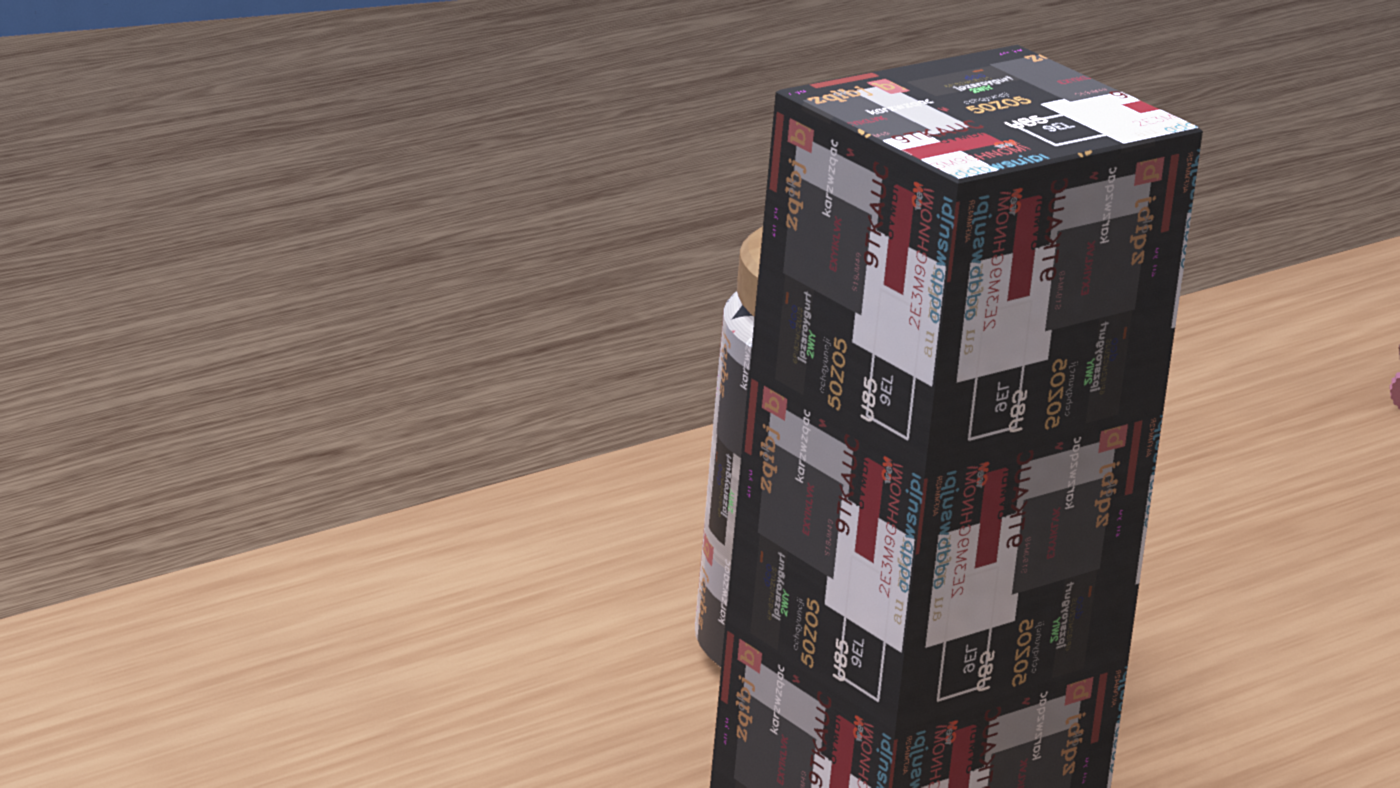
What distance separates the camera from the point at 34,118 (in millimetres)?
3317

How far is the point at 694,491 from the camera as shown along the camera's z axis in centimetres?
124.5

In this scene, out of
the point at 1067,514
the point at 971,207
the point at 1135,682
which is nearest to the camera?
the point at 971,207

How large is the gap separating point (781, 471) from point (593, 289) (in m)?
2.088

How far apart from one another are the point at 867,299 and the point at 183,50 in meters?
2.594

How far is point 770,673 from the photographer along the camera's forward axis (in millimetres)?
1019

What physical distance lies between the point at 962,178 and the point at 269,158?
7.836ft

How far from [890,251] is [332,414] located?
6.271ft

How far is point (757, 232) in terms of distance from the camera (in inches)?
43.75

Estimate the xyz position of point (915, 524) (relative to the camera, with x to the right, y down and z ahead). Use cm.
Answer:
(5.1, 3.1, 96.3)

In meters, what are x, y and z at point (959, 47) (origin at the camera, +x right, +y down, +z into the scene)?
(0.233, -0.311, 3.671)

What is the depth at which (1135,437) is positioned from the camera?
0.999m

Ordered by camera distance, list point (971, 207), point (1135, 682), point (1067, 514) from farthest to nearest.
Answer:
point (1135, 682) → point (1067, 514) → point (971, 207)

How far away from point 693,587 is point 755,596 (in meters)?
0.168

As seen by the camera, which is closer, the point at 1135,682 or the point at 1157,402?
the point at 1157,402

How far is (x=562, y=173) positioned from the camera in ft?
10.830

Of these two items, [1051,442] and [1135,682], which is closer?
[1051,442]

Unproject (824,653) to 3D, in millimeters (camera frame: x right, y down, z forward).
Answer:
(30, 64, 1000)

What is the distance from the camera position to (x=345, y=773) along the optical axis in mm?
1069

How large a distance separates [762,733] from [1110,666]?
0.089m

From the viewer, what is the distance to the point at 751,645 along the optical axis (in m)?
1.024

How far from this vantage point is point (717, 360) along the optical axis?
2.979m

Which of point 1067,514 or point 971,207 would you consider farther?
point 1067,514
